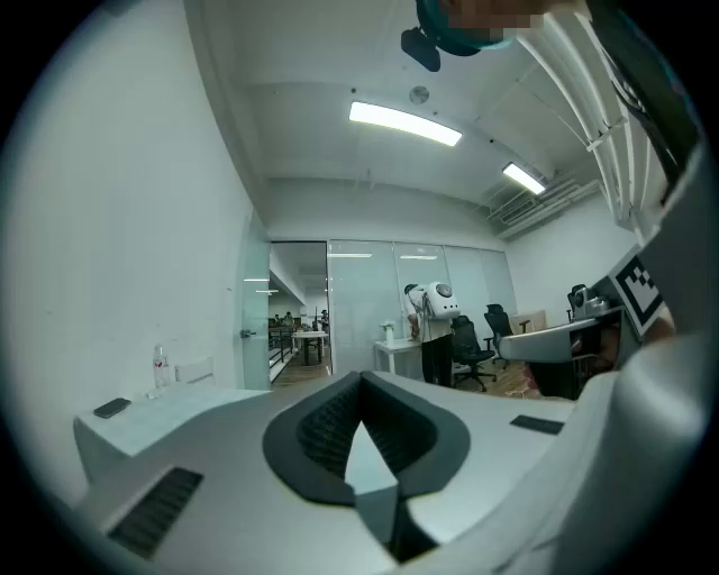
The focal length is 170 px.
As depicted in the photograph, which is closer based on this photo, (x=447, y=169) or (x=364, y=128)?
(x=364, y=128)

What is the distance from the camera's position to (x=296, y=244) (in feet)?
8.836

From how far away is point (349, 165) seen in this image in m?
2.302

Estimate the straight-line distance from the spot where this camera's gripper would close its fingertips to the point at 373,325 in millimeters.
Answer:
2330

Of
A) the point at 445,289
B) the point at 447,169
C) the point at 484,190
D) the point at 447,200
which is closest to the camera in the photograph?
the point at 445,289

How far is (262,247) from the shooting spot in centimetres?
197.9

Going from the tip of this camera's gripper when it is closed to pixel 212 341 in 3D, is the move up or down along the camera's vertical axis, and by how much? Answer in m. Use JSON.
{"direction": "down", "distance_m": 0.357}

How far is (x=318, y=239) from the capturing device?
8.170 ft

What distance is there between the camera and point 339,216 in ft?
8.731

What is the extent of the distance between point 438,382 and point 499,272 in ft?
10.657

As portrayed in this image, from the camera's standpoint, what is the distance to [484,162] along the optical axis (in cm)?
215.0

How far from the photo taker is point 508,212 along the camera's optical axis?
303.5 centimetres

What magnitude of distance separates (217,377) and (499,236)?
5654 mm

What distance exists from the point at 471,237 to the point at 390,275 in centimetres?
231.0

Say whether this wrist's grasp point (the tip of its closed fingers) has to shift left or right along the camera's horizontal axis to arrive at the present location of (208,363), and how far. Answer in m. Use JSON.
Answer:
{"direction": "left", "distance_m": 1.026}

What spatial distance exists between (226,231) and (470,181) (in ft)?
12.690

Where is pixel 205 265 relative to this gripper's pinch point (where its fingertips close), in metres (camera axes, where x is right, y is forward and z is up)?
(-1.070, 0.829, 0.191)

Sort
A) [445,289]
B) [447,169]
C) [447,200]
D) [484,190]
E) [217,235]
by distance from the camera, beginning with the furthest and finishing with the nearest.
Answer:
[447,200], [484,190], [447,169], [445,289], [217,235]

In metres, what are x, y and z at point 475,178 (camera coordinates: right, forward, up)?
(2.216, 2.506, 2.030)

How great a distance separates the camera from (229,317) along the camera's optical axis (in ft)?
4.112

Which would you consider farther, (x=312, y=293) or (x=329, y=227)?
(x=312, y=293)

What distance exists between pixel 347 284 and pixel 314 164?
6.263ft

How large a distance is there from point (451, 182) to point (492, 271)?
214.5 cm

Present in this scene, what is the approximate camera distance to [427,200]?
320.6 cm

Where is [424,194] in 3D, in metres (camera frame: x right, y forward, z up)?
(1.396, 3.216, 1.923)

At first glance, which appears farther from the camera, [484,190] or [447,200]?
[447,200]

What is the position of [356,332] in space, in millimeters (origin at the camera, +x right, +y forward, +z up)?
(-21, 2295, -661)
